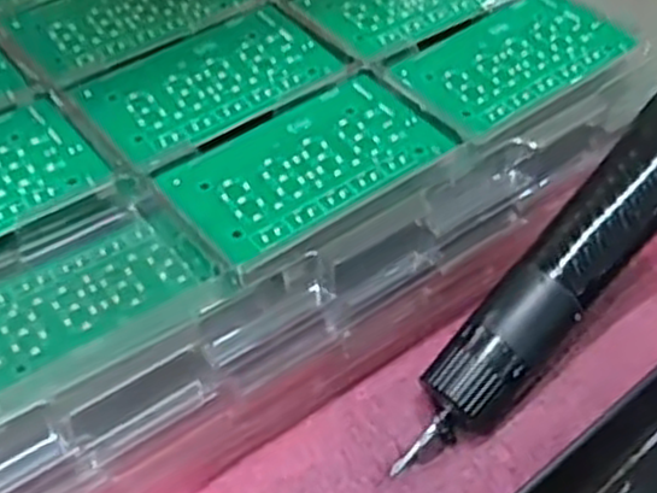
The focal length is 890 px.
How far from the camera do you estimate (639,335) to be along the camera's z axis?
372 millimetres

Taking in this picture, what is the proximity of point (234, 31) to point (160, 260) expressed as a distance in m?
0.130

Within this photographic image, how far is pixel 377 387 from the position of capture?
0.361 m

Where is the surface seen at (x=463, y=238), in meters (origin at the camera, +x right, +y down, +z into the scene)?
(0.055, -0.003, 0.363)

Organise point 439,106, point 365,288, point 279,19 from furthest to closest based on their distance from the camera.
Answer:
point 279,19 → point 439,106 → point 365,288

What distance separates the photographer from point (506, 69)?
0.397 metres

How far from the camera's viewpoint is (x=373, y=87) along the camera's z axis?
0.382 m

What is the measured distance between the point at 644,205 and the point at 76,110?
9.15 inches

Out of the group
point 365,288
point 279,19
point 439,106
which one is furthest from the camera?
point 279,19

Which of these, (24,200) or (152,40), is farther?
(152,40)

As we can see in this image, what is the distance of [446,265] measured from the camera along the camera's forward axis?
14.23 inches

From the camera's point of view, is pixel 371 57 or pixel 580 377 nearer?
pixel 580 377

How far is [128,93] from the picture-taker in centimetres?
38.1

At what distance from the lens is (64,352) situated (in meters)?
0.300

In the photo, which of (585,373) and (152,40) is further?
(152,40)

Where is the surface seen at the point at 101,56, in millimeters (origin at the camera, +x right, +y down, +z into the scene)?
(-101, -85, 402)

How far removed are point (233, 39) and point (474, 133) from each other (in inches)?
4.74

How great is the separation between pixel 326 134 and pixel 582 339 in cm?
13.9

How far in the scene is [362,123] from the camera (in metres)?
0.366

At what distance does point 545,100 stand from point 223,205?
0.484ft

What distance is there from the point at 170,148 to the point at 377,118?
86 mm

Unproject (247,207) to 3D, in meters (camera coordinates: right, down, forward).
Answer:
(-0.030, -0.014, 0.335)

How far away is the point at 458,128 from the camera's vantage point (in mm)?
366
